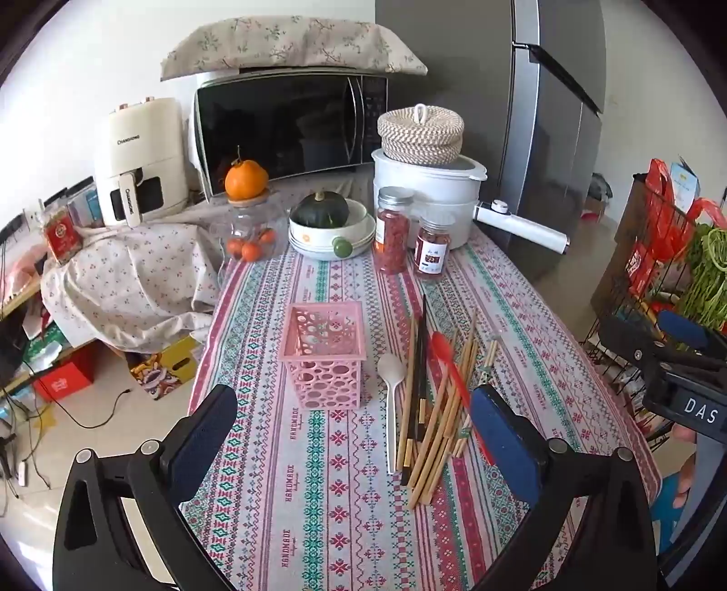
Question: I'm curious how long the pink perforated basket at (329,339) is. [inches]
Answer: 4.6 inches

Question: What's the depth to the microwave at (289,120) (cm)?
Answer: 48.8 centimetres

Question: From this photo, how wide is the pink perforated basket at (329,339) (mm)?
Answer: 75 millimetres

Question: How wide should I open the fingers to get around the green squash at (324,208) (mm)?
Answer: 106 millimetres

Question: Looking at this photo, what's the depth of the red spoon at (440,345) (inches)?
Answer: 13.8 inches

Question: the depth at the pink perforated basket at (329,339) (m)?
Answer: 0.316 metres

